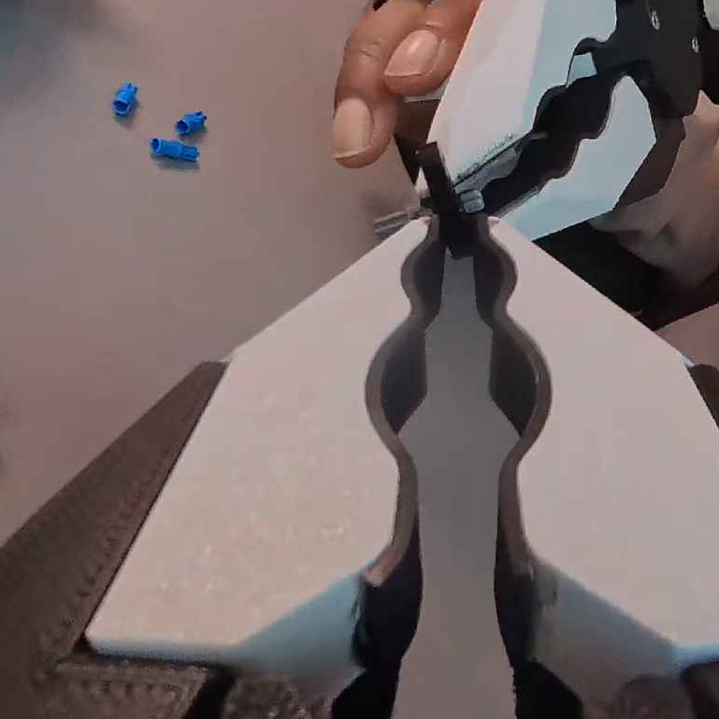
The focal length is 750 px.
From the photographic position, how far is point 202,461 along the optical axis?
8.6 centimetres

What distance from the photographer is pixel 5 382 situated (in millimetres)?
173

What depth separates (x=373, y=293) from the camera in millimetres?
109

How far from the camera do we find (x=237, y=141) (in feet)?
0.889

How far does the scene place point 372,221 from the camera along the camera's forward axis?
29.5 cm

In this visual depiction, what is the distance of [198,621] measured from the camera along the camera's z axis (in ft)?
0.232

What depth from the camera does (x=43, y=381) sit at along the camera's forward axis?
0.587ft

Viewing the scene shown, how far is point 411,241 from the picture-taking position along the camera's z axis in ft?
0.394

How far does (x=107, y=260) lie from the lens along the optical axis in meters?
0.208
